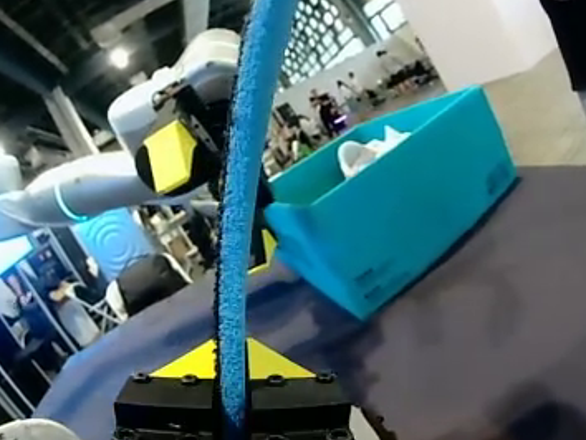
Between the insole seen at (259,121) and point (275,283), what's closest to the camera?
insole seen at (259,121)

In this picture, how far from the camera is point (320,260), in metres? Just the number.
0.372

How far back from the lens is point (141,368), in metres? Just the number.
0.519

